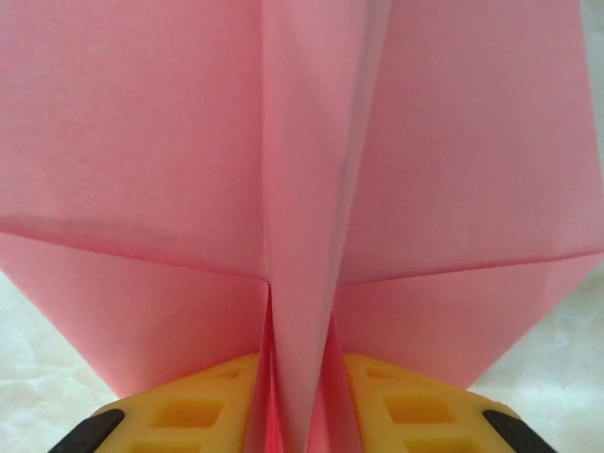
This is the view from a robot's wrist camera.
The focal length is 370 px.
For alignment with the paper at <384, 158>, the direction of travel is right.
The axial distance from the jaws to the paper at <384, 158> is 15 mm.
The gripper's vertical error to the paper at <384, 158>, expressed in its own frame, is 50 mm up.
